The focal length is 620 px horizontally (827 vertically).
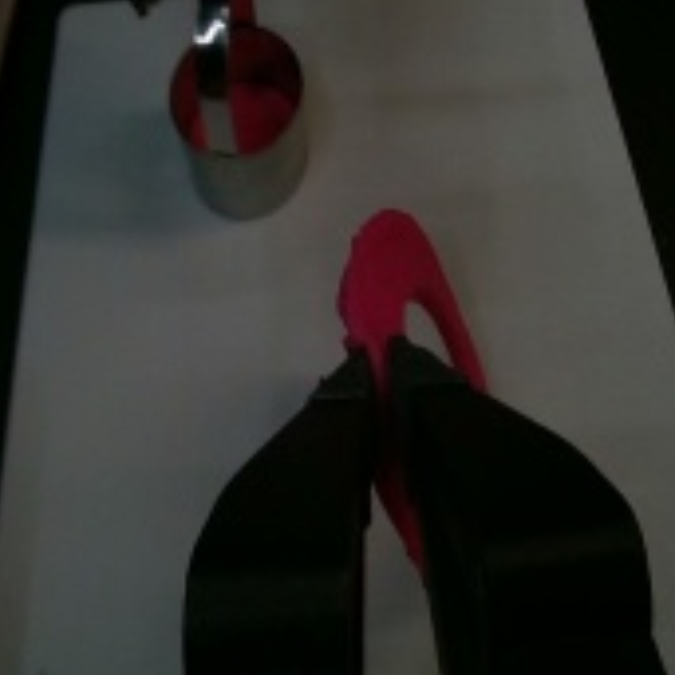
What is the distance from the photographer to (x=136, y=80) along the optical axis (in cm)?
31.5

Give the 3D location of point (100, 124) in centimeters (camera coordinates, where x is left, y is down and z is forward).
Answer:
(11.7, -8.0, 30.6)

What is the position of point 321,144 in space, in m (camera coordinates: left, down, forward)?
(0.008, -0.071, 0.299)

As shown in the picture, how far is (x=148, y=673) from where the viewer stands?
0.228 metres

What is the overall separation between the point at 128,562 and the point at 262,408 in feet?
0.216

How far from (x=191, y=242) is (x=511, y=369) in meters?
0.148

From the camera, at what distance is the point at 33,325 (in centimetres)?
27.2

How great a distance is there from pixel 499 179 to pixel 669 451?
0.383ft

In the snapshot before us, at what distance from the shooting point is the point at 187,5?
330 millimetres

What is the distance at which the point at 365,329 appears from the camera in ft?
0.444

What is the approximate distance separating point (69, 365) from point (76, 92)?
0.114m

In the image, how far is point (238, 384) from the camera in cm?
26.1

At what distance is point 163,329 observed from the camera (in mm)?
270

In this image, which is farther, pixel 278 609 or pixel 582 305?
pixel 582 305

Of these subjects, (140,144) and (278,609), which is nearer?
(278,609)

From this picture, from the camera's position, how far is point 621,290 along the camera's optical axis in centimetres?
26.9

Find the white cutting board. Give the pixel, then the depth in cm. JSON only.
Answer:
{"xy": [574, 246], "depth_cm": 27.7}
